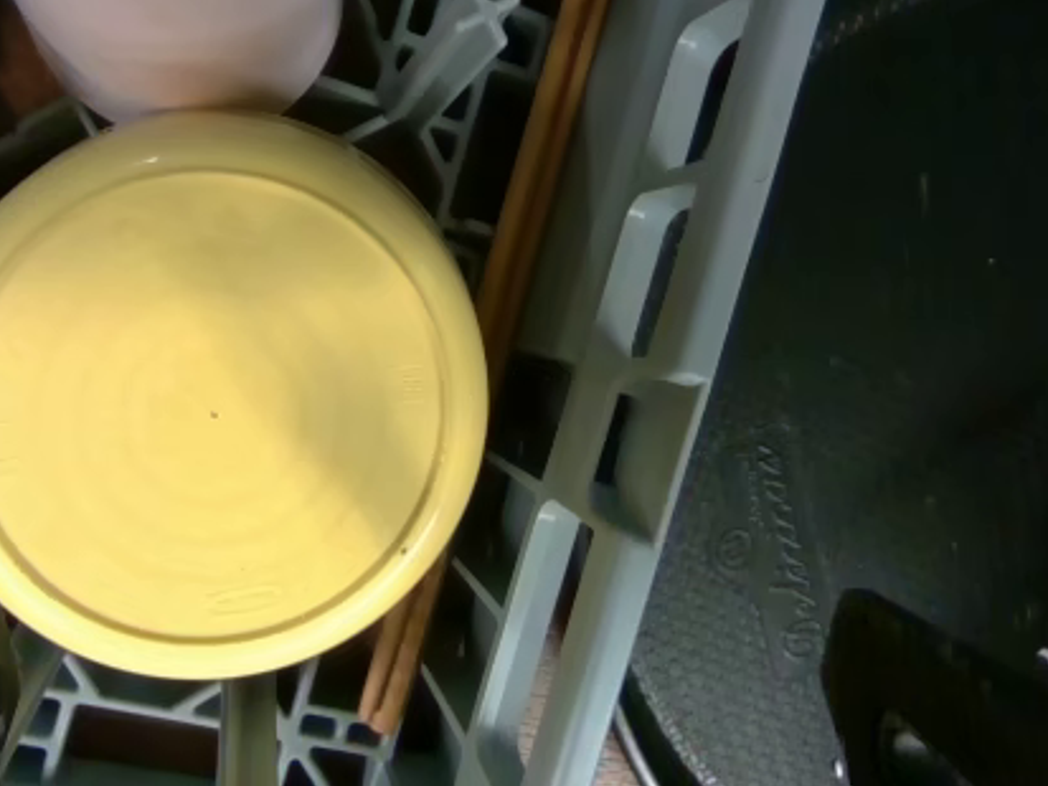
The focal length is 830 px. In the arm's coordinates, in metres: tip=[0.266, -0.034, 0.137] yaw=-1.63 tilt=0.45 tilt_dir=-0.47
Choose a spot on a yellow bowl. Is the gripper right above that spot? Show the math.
Yellow bowl: pixel (201, 399)
Spot straight below the gripper: (365, 529)
Offset right in the image ≈ -0.027 m
Offset up in the image ≈ 0.023 m
Image right, in the arm's axes = (cos(yaw), sin(yaw)) = (cos(-1.63), sin(-1.63)) = (-0.059, -0.998)
Image up, in the arm's axes = (-sin(yaw), cos(yaw)) = (0.998, -0.059)
Move = offset right · image right + offset up · image up = -0.027 · (-0.059, -0.998) + 0.023 · (0.998, -0.059) = (0.025, 0.026) m
New position = tip + move = (0.266, -0.034) + (0.025, 0.026) = (0.291, -0.008) m
Distance to move = √(0.025² + 0.026²) = 0.036 m
Lined up (within 0.02 m)? 0.036 ≥ 0.02, so no
